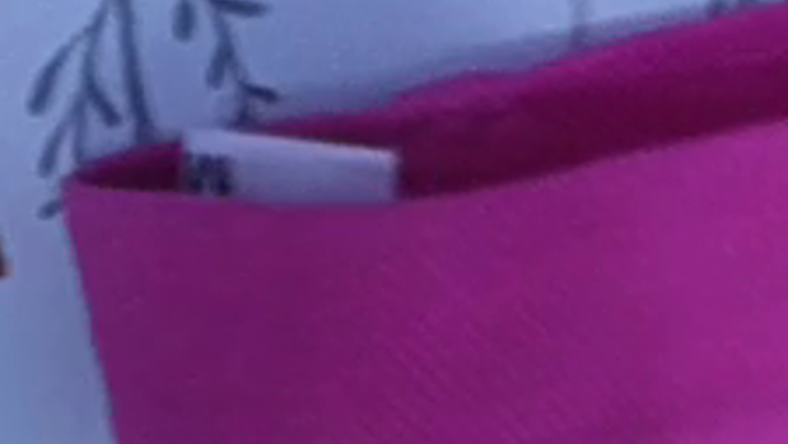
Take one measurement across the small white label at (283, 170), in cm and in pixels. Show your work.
Actual size ≈ 1.7 cm
Edges: (185, 158), (397, 185)
Size in the image = √((397 − 185)² + (185 − 158)²) = 214 px
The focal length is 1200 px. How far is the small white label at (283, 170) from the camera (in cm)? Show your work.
Depth = focal length × actual size / size in the image = 1200 × 1.7 / 214 = 9.5 cm
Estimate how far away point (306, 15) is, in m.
0.097
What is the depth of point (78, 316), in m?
0.105
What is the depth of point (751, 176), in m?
0.097
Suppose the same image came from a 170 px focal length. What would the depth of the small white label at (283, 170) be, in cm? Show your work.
Depth = focal length × actual size / size in the image = 170 × 1.7 / 214 = 1.4 cm
